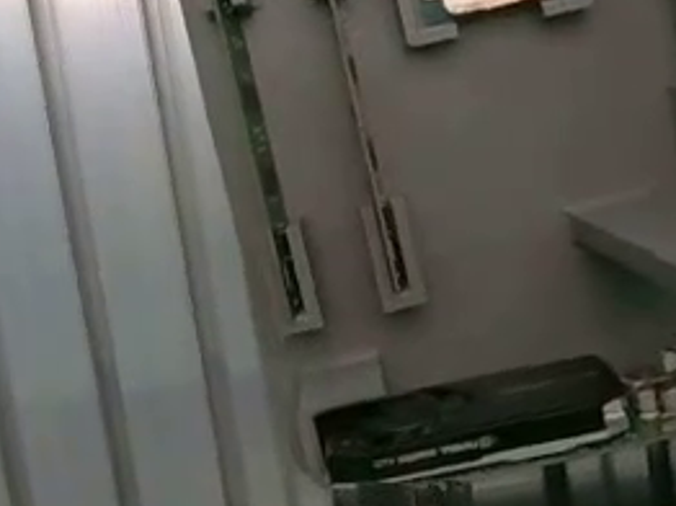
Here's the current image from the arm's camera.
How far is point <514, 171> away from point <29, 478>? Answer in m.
0.21 m
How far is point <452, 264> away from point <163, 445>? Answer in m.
0.13 m
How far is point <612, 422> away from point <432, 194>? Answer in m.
0.10 m
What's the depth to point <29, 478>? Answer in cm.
38 cm
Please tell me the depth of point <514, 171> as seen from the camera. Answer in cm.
36 cm
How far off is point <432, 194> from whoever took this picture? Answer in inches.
14 in
